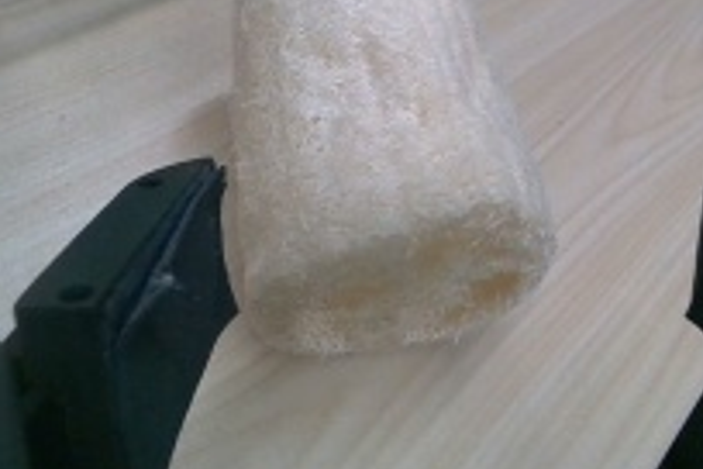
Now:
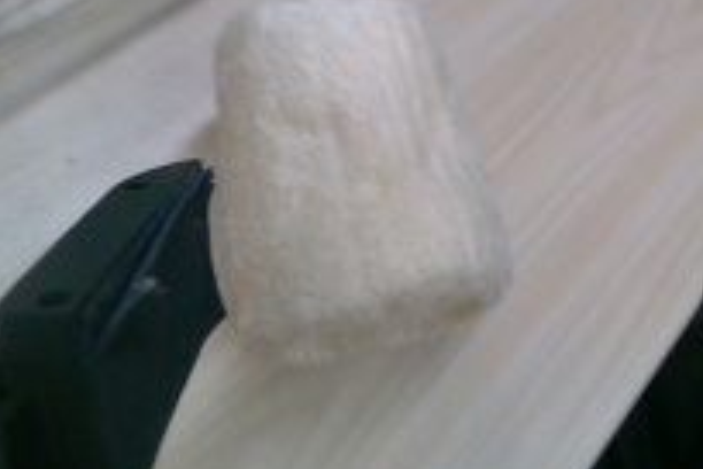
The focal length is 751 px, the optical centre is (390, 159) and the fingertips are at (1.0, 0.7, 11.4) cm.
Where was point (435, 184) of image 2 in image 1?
[479, 118]
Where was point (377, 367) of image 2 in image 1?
[392, 369]
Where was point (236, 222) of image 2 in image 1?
[251, 162]
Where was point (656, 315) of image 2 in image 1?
[688, 351]
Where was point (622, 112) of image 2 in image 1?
[641, 141]
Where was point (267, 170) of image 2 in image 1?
[291, 102]
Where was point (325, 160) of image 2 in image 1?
[358, 89]
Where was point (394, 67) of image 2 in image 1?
[432, 9]
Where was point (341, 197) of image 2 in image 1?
[377, 124]
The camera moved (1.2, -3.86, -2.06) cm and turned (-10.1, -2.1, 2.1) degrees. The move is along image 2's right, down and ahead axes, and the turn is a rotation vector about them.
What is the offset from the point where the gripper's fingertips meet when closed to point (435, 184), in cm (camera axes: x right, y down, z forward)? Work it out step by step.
Same point in image 1: (479, 118)
Lens distortion: small
Without the rotation = (479, 118) rotated by (10.1, 2.1, -2.1) degrees = (506, -22)
Parallax in y = -22 - 184 = -206 px
Pixels from centre = -22 - 159 = -181 px
Depth = (focal length * move down - pixels from centre * move ahead) / parallax = (751 * (-3.86) - (-181) * (-2.06)) / (-206) = (-2898.86 - 372.86) / (-206) = -3271.72 / (-206) = 15.9 cm
Right of the camera = (x - centre x) * depth / focal length = (435 - 390) * 15.9 / 751 = 1.0 cm
Down from the camera = (y - centre y) * depth / focal length = (184 - 159) * 15.9 / 751 = 0.5 cm
From the fingertips = (right, down, depth) - fingertips = (1.0, 0.5, 15.9) - (1.0, 0.7, 11.4) = (0.0, -0.2, 4.5) cm
If I closed now, would that point be between the fingertips? no
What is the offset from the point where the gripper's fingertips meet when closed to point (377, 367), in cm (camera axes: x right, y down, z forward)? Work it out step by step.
Same point in image 1: (392, 369)
Lens distortion: small
Without the rotation = (392, 369) rotated by (10.1, 2.1, -2.1) degrees = (424, 231)
Parallax in y = 231 - 367 = -136 px
Pixels from centre = 231 - 159 = 72 px
Depth = (focal length * move down - pixels from centre * move ahead) / parallax = (751 * (-3.86) - 72 * (-2.06)) / (-136) = (-2898.86 - (-148.32)) / (-136) = -2750.54 / (-136) = 20.2 cm
Right of the camera = (x - centre x) * depth / focal length = (377 - 390) * 20.2 / 751 = -0.3 cm
Down from the camera = (y - centre y) * depth / focal length = (367 - 159) * 20.2 / 751 = 5.6 cm
From the fingertips = (right, down, depth) - fingertips = (-0.3, 5.6, 20.2) - (1.0, 0.7, 11.4) = (-1.3, 4.9, 8.8) cm
If I closed now, would that point be between the fingertips? no
